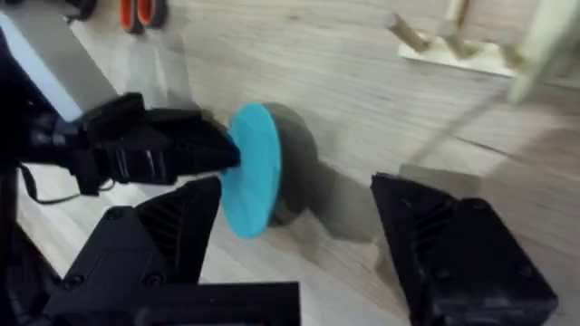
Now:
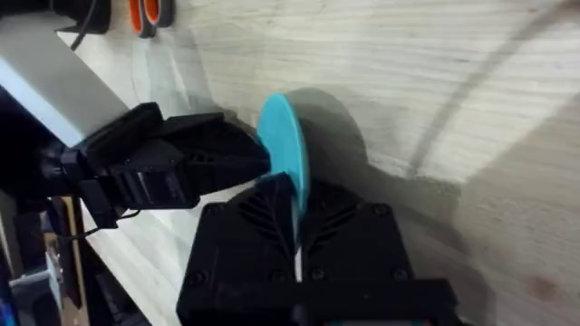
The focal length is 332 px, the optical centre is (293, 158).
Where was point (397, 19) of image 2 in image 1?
[346, 63]
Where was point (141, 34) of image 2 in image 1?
[130, 30]
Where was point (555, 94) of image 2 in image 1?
[434, 128]
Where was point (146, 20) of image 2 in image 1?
[136, 19]
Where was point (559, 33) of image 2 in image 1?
[439, 91]
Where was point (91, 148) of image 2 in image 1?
[92, 123]
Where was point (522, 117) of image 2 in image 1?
[415, 140]
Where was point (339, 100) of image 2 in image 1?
[299, 113]
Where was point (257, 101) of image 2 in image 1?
[233, 106]
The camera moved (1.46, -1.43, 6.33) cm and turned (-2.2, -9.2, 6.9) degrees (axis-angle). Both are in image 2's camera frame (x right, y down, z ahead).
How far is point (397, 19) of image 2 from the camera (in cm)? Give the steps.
Same point in image 1: (346, 63)
Lens distortion: small
With the camera's turn undone = (346, 63) rotated by (2.2, 9.2, -6.9) degrees = (390, 36)
Shift in y = 36 - 19 = 17 px
Pixels from centre = 36 - 158 = -122 px
Depth = (focal length · move down - pixels from centre · move ahead) / shift = (332 · (-1.43) - (-122) · 6.33) / 17 = (-474.76 - (-772.26)) / 17 = 297.5 / 17 = 17.5 cm
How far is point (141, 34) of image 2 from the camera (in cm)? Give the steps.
Same point in image 1: (130, 30)
Lens distortion: small
With the camera's turn undone = (130, 30) rotated by (2.2, 9.2, -6.9) degrees = (176, 41)
Shift in x = 176 - 141 = 35 px
Pixels from centre = 176 - 293 = -117 px
Depth = (focal length · move right - pixels from centre · move ahead) / shift = (332 · 1.46 - (-117) · 6.33) / 35 = (484.72 - (-740.61)) / 35 = 1225.33 / 35 = 35.0 cm
